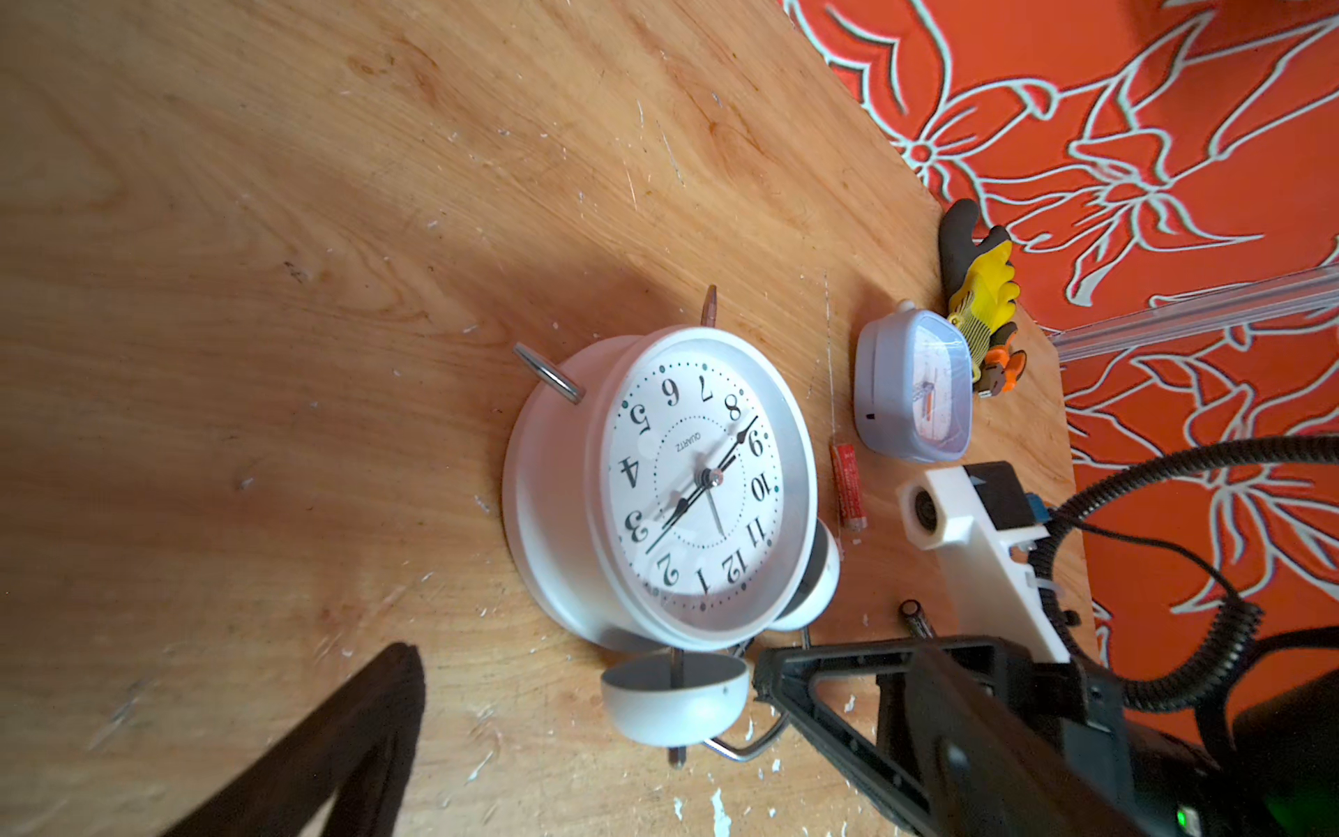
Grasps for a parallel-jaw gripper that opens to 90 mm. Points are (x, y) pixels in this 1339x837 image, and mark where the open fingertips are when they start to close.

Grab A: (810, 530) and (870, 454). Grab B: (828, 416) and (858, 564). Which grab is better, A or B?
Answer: B

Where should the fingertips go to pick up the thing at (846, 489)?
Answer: [[828, 439], [858, 538]]

